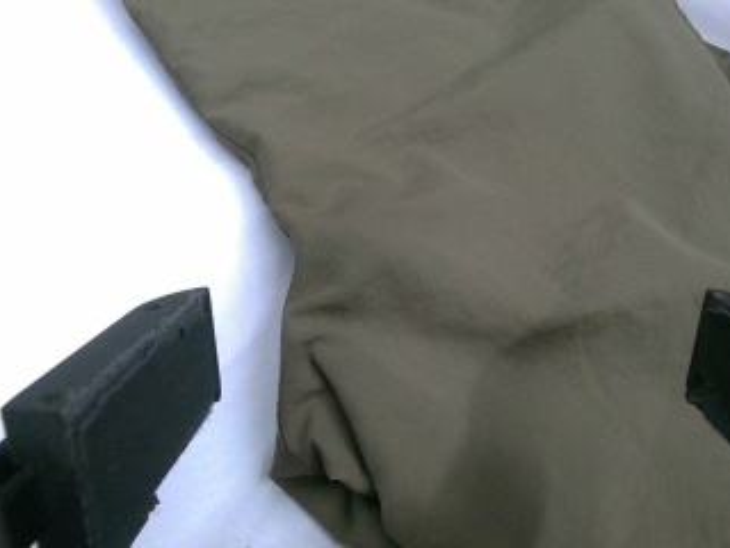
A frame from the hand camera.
1. Can you tell me whether pixel (345, 53) or the trousers seen at (518, 284) is closer to the camera?
The trousers seen at (518, 284).
2. How far from the camera would you say pixel (265, 76) is (cm)?
17.9 centimetres.
3. Looking at this photo, what's the depth of pixel (452, 231) (cm)?
14.9 centimetres.
4. Work out how far pixel (153, 284) is from the camera's viewpoint. Use cm.
14.6 centimetres.
5. Pixel (357, 476) — depth (cm)?
11.4 centimetres.
6. What's the spatial distance between the trousers seen at (518, 284) and pixel (345, 53) (cm)?
11.7 centimetres.
